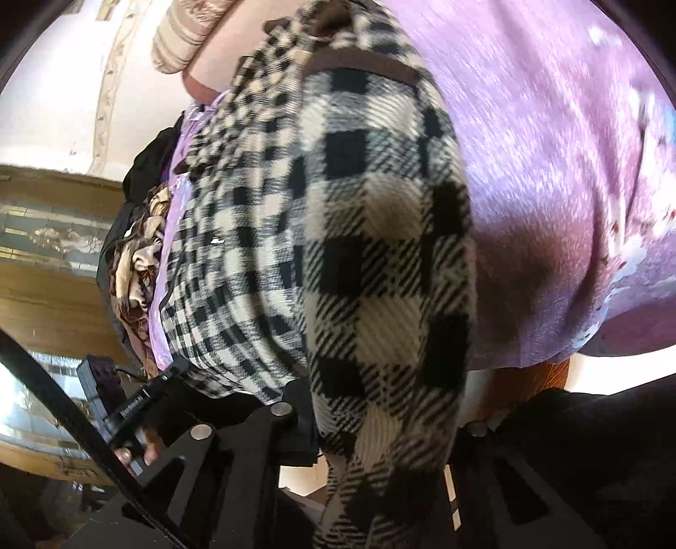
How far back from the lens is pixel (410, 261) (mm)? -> 62 mm
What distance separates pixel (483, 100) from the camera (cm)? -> 7.3 cm
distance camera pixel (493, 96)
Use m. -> 0.070 m
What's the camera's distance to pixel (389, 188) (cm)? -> 6.3 cm
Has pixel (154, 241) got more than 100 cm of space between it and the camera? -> no
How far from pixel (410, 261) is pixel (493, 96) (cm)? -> 8.8 cm
